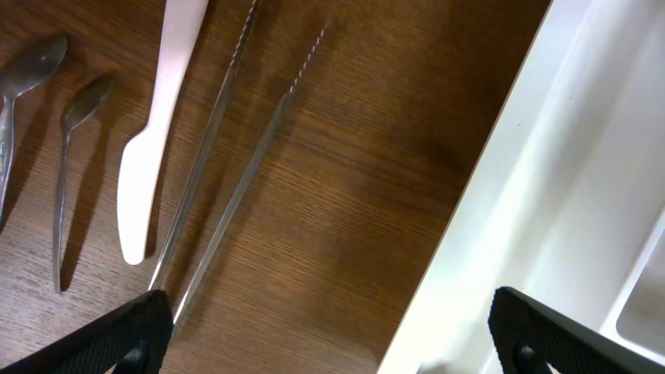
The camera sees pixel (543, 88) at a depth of 14.9cm.
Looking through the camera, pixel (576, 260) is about 18.4cm away.
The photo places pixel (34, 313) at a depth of 20.4cm.
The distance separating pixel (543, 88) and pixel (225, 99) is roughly 16.3cm.
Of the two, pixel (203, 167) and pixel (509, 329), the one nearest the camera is pixel (509, 329).
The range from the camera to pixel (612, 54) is 19.7cm.
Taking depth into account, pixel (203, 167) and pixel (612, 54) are 25.0cm apart.
